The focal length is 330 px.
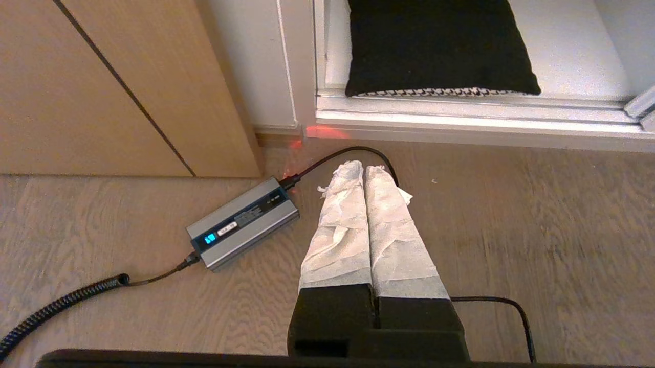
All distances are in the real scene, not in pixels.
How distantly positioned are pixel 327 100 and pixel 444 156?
324 millimetres

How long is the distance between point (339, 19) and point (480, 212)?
0.644 m

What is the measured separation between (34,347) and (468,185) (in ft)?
3.226

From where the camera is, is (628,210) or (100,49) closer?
(100,49)

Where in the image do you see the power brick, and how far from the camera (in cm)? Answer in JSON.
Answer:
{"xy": [243, 222], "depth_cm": 70.7}

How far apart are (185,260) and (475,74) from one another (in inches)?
29.37

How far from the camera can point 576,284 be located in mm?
705

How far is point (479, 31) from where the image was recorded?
0.801 meters

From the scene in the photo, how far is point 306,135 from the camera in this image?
848mm

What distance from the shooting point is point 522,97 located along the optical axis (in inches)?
32.48

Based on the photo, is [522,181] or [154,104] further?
[522,181]

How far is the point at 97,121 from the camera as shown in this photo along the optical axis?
0.590 metres

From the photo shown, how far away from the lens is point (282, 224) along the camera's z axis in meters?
0.730

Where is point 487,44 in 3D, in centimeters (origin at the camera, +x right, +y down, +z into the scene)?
(37.7, -33.9, 78.3)

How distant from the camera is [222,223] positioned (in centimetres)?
70.6

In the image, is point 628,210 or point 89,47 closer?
point 89,47

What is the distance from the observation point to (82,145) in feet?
2.169

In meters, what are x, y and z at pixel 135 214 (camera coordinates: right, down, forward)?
(-0.448, 0.061, 0.772)
